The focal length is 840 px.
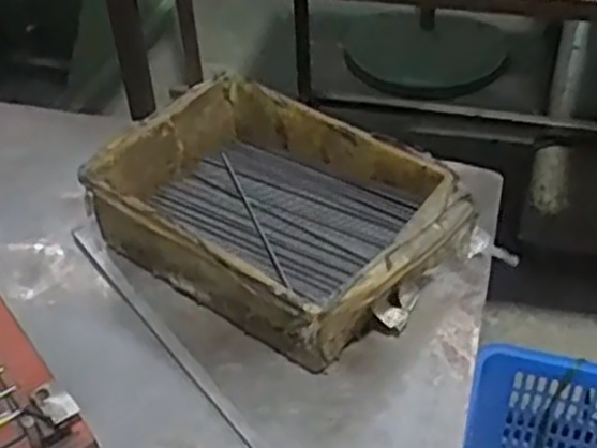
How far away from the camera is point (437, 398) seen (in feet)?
1.874

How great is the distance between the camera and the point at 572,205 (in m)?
1.628

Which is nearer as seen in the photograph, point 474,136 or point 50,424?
point 50,424

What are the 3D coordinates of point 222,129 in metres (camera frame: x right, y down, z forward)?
(-0.067, -0.083, 0.740)

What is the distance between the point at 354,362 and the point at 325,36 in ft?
5.746

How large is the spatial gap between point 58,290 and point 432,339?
28.7 centimetres

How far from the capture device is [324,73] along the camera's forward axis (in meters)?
2.296

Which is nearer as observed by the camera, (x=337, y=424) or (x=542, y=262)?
(x=337, y=424)

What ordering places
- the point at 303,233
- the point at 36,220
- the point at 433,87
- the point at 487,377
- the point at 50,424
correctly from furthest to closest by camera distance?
the point at 433,87, the point at 487,377, the point at 36,220, the point at 303,233, the point at 50,424

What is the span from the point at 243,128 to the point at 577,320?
3.178 feet

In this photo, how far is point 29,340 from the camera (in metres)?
0.609

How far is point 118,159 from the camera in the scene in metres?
0.658

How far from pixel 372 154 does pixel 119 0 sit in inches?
15.46

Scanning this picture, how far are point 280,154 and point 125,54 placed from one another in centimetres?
32.7

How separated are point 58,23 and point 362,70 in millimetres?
824

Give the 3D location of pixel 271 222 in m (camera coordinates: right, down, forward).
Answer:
(-0.020, -0.001, 0.644)

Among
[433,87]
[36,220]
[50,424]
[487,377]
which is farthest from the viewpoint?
[433,87]

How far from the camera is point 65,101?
1982 mm

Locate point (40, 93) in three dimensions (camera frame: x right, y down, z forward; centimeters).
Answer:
(-61.5, -31.1, 202.5)

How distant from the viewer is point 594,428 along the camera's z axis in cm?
113.6

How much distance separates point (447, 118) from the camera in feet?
5.986

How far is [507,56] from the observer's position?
1.839 metres

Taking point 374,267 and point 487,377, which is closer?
point 374,267
